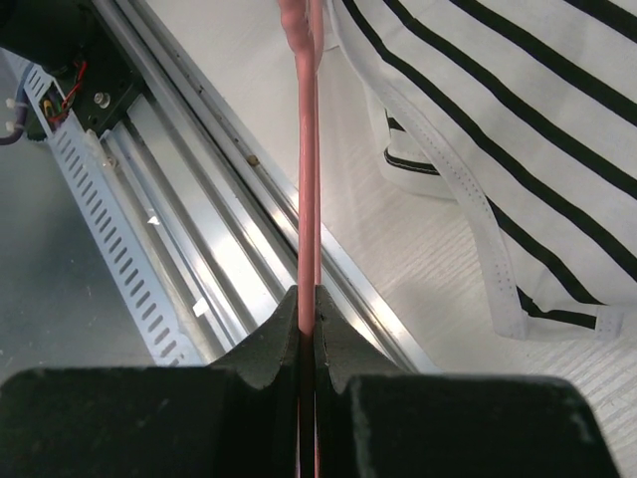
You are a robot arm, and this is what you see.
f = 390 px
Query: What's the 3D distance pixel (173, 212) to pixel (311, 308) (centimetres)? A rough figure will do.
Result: 21 centimetres
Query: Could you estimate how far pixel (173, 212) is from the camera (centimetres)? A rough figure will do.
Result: 29 centimetres
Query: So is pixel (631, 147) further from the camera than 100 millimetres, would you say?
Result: Yep
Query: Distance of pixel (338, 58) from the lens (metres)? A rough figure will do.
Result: 0.24 metres
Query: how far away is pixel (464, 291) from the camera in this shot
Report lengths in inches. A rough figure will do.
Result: 8 inches
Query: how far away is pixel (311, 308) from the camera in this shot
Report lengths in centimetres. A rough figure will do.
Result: 11 centimetres
